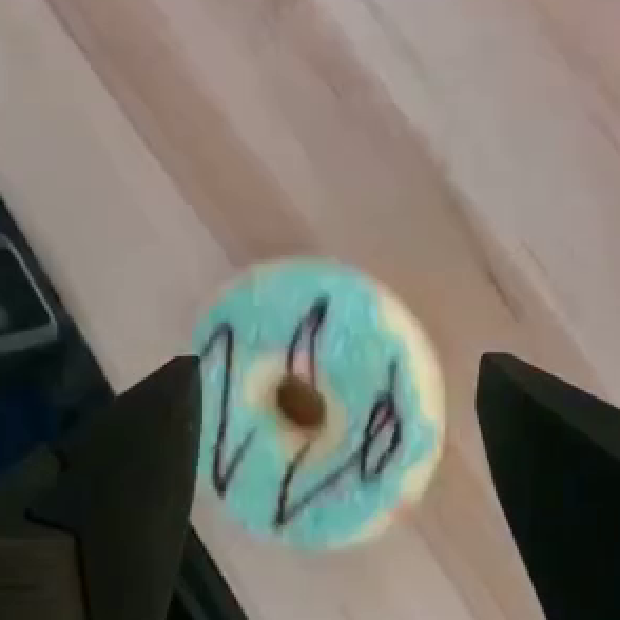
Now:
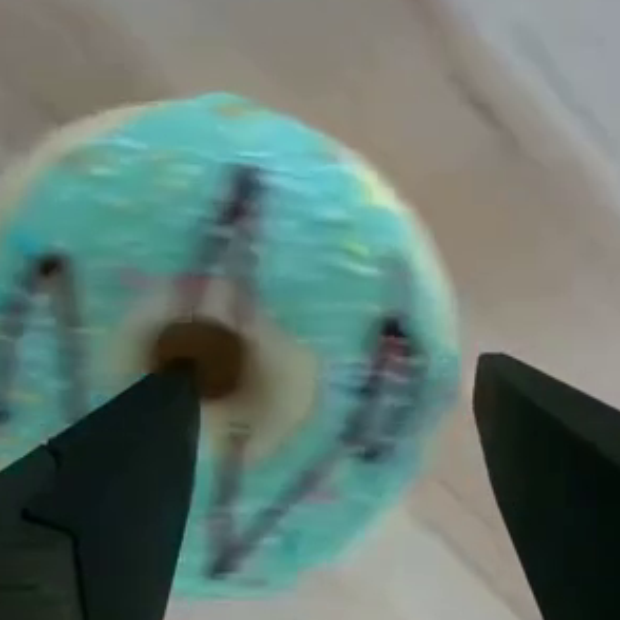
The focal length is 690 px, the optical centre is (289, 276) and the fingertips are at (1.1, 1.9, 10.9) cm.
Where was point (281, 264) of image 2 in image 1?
[335, 354]
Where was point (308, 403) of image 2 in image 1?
[341, 435]
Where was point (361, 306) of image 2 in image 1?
[372, 385]
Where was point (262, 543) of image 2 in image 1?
[302, 512]
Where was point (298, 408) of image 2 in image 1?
[336, 437]
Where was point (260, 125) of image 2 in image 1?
[336, 280]
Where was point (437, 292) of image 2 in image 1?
[417, 385]
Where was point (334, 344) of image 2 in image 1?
[356, 404]
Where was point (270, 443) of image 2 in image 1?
[319, 456]
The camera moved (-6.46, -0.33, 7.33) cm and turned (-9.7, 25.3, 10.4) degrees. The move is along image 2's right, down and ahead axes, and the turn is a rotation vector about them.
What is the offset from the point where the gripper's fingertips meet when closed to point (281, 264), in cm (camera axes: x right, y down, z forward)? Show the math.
Match in image 1: (335, 354)
Lens distortion: small
Corrected for the turn = (335, 354) rotated by (9.7, -25.3, -10.4) degrees = (23, 256)
Shift in x = 23 - 281 = -258 px
Pixels from centre = 23 - 289 = -266 px
Depth = (focal length * move right - pixels from centre * move ahead) / shift = (690 * (-6.46) - (-266) * 7.33) / (-258) = (-4457.4 - (-1949.78)) / (-258) = -2507.62 / (-258) = 9.7 cm
Right of the camera = (x - centre x) * depth / focal length = (281 - 289) * 9.7 / 690 = -0.1 cm
Down from the camera = (y - centre y) * depth / focal length = (264 - 276) * 9.7 / 690 = -0.2 cm
Offset = (right, down, depth) - fingertips = (-0.1, -0.2, 9.7) - (1.1, 1.9, 10.9) = (-1.2, -2.1, -1.2) cm
Between the fingers? no
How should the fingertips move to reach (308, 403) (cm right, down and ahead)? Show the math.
Match in image 1: (341, 435)
Lens distortion: small
Corrected for the turn = (341, 435) rotated by (9.7, -25.3, -10.4) degrees = (47, 336)
Shift in x = 47 - 308 = -261 px
Pixels from centre = 47 - 289 = -242 px
Depth = (focal length * move right - pixels from centre * move ahead) / shift = (690 * (-6.46) - (-242) * 7.33) / (-261) = (-4457.4 - (-1773.86)) / (-261) = -2683.54 / (-261) = 10.3 cm
Right of the camera = (x - centre x) * depth / focal length = (308 - 289) * 10.3 / 690 = 0.3 cm
Down from the camera = (y - centre y) * depth / focal length = (403 - 276) * 10.3 / 690 = 1.9 cm
Offset = (right, down, depth) - fingertips = (0.3, 1.9, 10.3) - (1.1, 1.9, 10.9) = (-0.8, 0.0, -0.6) cm
Between the fingers? yes
